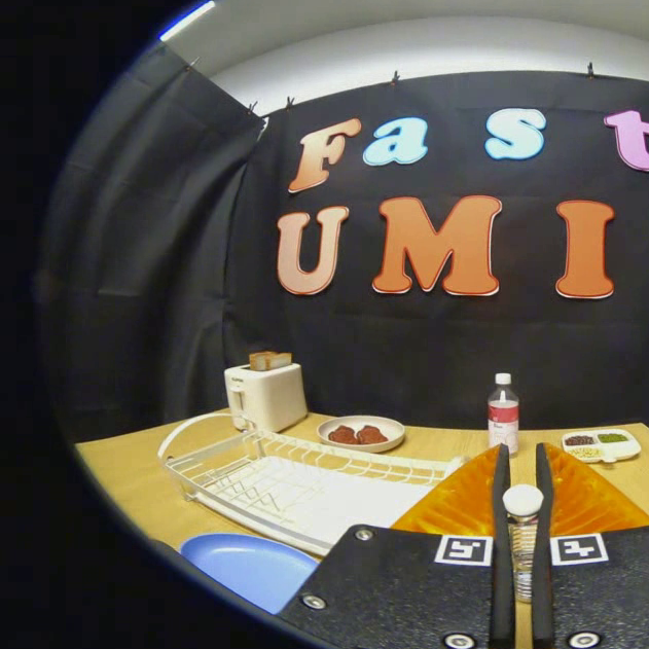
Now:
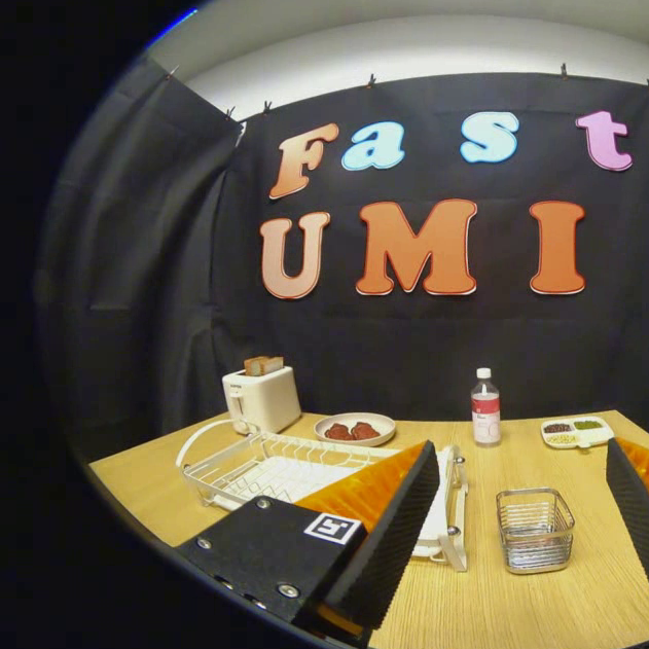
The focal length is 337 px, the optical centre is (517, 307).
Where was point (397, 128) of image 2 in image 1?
[421, 123]
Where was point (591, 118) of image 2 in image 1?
[620, 117]
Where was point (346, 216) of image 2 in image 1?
[365, 211]
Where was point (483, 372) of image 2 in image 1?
[503, 378]
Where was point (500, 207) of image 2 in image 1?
[525, 205]
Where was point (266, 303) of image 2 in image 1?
[280, 299]
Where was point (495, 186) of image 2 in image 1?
[520, 184]
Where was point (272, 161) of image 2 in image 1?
[292, 156]
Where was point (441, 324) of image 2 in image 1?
[460, 326]
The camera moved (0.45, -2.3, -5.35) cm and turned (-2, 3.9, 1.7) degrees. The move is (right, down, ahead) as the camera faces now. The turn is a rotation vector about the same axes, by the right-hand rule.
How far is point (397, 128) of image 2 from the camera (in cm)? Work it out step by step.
In image 1: (421, 123)
Lens distortion: too large to triangulate
Estimated depth ~ 91.9 cm
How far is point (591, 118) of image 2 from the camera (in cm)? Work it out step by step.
In image 1: (620, 117)
Lens distortion: too large to triangulate
Estimated depth ~ 93.4 cm
